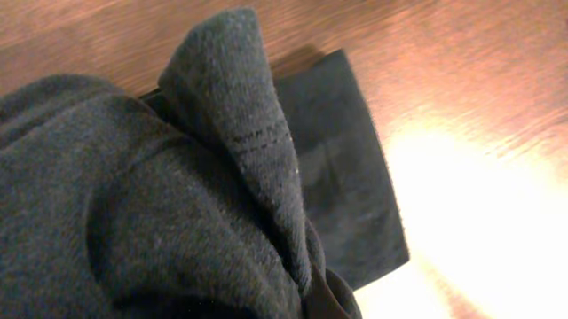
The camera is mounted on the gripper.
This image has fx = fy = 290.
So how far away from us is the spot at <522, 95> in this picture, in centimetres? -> ~29.2 centimetres.
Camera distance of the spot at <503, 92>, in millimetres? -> ~287 millimetres.
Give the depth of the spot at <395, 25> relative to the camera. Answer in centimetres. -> ~26.1 centimetres.
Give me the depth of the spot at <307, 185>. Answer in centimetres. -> ~24.8 centimetres.
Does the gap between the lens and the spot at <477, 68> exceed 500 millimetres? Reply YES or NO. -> NO.
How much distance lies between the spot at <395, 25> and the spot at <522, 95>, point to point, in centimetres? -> ~15.7 centimetres.
